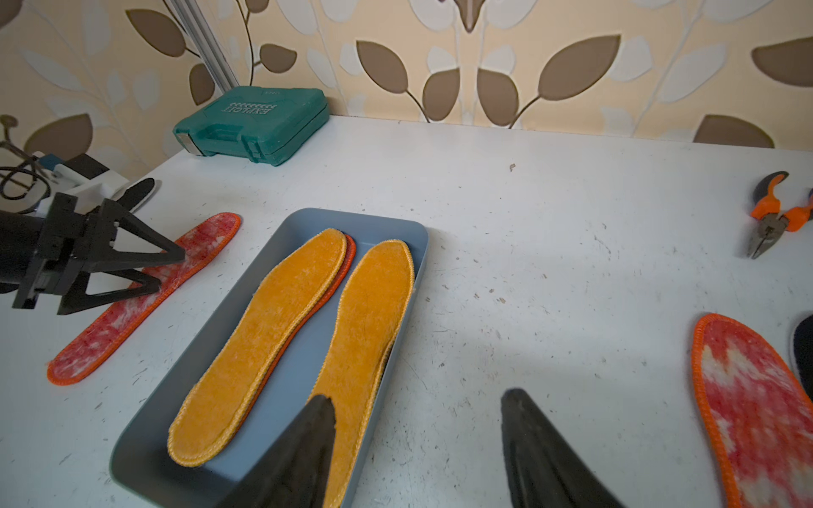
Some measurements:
* **sideways offset of the orange edging from fingertips:** 7.9cm left.
* **the yellow insoles lateral offset from jaws:** 15.2cm left.
* **the storage box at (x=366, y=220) lateral side vs the fingertips:** Left.
* **forward gap from the fingertips along the tool axis to the yellow insoles:** 15.6cm.
